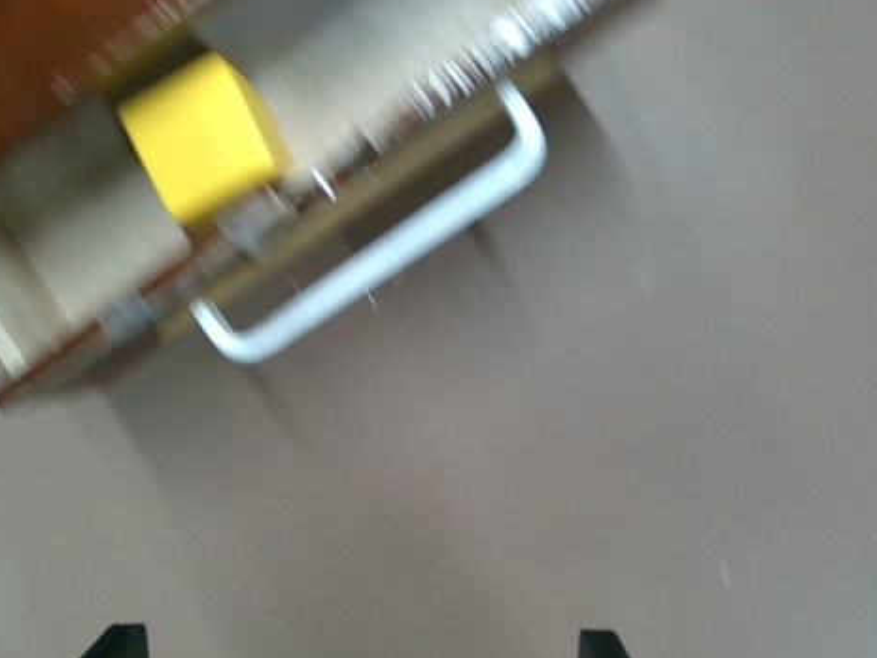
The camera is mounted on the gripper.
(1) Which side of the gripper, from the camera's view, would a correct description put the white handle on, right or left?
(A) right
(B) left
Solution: A
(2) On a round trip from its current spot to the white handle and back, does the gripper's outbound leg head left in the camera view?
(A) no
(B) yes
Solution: A
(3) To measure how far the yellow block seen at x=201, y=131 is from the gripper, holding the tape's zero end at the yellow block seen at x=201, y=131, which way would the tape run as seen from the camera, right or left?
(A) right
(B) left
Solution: A
